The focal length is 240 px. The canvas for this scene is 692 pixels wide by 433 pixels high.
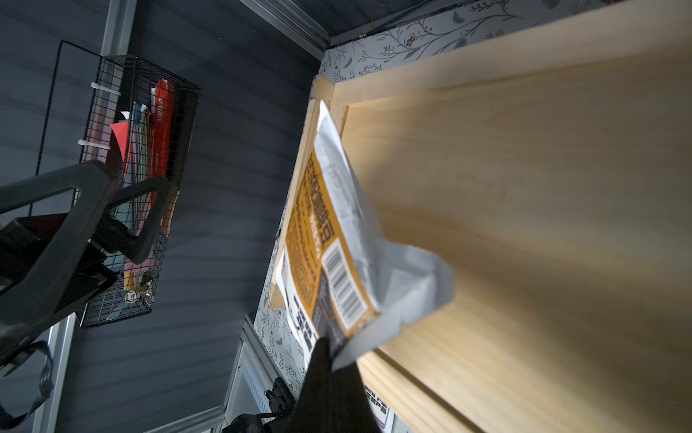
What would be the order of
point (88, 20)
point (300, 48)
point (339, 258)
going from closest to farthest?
point (339, 258) < point (88, 20) < point (300, 48)

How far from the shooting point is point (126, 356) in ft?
1.75

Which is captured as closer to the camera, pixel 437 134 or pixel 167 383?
pixel 437 134

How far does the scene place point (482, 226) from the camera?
0.11 m

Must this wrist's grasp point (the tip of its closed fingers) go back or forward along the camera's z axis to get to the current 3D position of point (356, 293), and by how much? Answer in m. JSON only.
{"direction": "back", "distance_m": 0.017}

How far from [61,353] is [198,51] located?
23.43 inches

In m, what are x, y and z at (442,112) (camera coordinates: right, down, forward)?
(0.058, -0.051, 0.132)

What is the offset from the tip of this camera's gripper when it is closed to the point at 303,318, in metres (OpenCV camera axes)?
(-0.014, -0.009, 0.007)

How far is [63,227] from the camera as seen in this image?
12.7cm

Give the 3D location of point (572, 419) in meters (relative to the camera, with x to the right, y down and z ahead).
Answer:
(0.082, 0.067, 0.084)

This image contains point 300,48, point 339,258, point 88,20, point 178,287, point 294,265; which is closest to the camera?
point 339,258

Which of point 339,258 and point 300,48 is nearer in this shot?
point 339,258

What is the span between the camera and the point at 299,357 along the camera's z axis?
515 millimetres

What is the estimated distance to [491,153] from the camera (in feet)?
0.37

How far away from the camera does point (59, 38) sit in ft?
1.19

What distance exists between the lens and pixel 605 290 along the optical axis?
0.08 metres

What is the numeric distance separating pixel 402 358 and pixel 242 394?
2.398 feet

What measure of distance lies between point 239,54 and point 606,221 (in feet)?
2.08

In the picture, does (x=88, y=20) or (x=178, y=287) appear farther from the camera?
(x=178, y=287)

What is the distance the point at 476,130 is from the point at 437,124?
2.1 cm

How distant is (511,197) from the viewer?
0.345ft

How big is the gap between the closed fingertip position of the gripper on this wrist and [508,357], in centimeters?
7.0

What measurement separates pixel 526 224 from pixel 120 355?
74.9 centimetres

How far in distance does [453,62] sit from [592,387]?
5.52 inches

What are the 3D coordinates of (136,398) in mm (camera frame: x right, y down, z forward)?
(-467, 408, 567)

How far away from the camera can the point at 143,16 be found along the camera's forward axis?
42.7cm

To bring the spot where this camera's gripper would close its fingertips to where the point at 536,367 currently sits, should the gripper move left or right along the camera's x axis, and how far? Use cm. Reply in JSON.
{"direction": "right", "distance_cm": 7.6}
